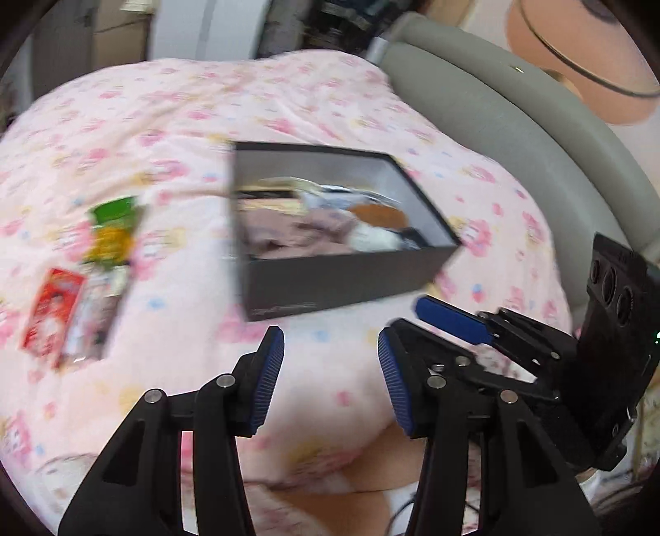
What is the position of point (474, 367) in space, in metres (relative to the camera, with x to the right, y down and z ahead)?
(0.072, 0.049, 0.103)

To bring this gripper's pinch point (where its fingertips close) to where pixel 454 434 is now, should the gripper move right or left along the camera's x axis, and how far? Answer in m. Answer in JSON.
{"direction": "right", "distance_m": 0.034}

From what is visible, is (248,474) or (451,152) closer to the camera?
(248,474)

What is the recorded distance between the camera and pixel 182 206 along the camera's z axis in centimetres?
34.0

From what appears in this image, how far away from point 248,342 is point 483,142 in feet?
2.989

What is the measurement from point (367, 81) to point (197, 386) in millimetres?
1163

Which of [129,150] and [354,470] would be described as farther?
[129,150]

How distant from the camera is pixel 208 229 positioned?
33.4 centimetres

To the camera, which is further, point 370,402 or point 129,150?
point 129,150

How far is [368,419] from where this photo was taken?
249 millimetres

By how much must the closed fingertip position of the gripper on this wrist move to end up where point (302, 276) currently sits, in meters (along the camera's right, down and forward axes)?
(-0.025, -0.028, 0.118)

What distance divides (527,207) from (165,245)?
28.82 inches

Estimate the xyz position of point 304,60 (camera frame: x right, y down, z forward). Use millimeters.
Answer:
(-101, -893, 812)

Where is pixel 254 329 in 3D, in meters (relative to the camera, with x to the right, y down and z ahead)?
(-0.083, 0.068, 0.275)

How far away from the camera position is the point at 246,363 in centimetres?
8.7

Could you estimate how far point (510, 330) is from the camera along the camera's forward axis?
0.130 metres

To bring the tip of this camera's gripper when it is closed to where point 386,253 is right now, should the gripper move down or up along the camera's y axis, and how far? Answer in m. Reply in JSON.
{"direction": "up", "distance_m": 0.052}

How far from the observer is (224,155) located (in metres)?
0.435

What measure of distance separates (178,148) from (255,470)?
0.548m

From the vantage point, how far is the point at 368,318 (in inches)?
13.16

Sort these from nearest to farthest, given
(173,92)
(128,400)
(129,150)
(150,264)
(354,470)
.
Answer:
(128,400)
(354,470)
(150,264)
(129,150)
(173,92)

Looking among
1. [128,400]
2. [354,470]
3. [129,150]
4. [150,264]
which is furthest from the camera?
[129,150]

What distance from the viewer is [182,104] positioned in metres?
0.501

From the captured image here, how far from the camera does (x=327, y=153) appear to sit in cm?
40.0

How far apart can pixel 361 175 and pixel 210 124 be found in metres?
0.381

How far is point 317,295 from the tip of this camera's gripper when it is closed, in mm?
156

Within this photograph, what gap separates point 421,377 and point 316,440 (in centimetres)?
20.2
